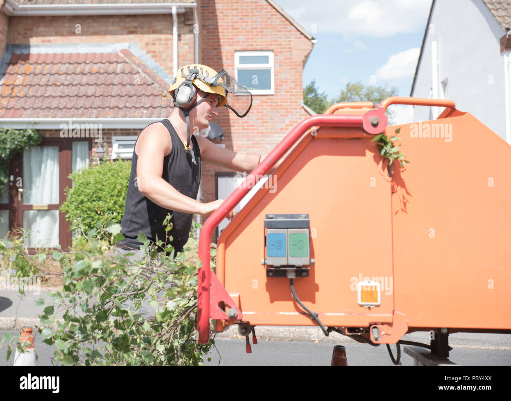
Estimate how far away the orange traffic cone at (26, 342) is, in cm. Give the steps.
Edges: (24, 327), (24, 365)
Real span: about 28.5 cm
Apparent span = 365 - 327 = 38 px
Focal length: about 440 px
Distance = focal length * real span / apparent span = 440 * 28.5 / 38 = 330.0 cm
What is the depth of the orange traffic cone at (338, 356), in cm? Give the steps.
Edges: (339, 345), (339, 366)
Real span: about 11.6 cm
Apparent span = 366 - 345 = 21 px
Distance = focal length * real span / apparent span = 440 * 11.6 / 21 = 243.0 cm
